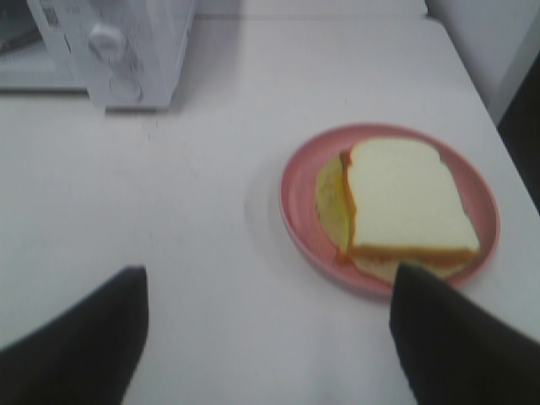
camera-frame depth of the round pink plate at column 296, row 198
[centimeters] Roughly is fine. ~43 centimeters
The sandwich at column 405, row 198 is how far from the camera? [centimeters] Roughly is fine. ~37 centimeters
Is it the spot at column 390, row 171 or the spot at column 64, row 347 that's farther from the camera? The spot at column 390, row 171
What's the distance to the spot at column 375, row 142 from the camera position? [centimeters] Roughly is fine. ~42 centimeters
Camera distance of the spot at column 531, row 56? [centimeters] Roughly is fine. ~50 centimeters
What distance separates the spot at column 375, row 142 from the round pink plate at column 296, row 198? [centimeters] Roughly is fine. ~10 centimeters
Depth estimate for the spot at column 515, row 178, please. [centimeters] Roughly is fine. ~46 centimeters
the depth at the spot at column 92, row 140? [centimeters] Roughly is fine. ~51 centimeters
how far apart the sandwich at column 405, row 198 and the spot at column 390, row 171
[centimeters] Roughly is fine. ~3 centimeters
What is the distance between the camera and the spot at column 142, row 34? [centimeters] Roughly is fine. ~44 centimeters
